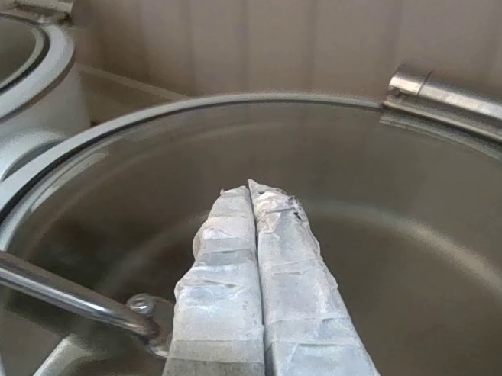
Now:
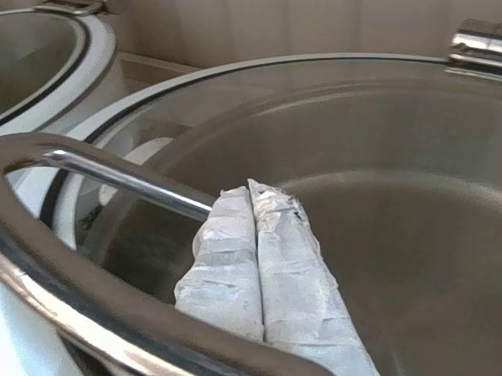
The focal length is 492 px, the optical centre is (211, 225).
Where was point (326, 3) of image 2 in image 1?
[282, 36]
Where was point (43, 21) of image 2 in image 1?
[6, 26]
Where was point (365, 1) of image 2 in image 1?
[317, 37]
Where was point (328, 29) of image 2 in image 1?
[282, 60]
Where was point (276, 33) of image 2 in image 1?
[234, 60]
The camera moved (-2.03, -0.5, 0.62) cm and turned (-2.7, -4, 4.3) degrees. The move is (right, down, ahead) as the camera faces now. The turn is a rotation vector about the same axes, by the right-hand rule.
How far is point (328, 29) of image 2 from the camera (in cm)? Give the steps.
In image 1: (282, 60)
Lens distortion: small
With the camera's turn undone = (282, 60) rotated by (2.7, 4, -4.3) degrees = (305, 25)
Shift in x = 305 - 328 = -23 px
Pixels from centre = 305 - 211 = 94 px
Depth = (focal length × move right - pixels from centre × move ahead) / shift = (492 × (-2.03) - 94 × 0.62) / (-23) = (-998.76 - 58.28) / (-23) = -1057.04 / (-23) = 46.0 cm
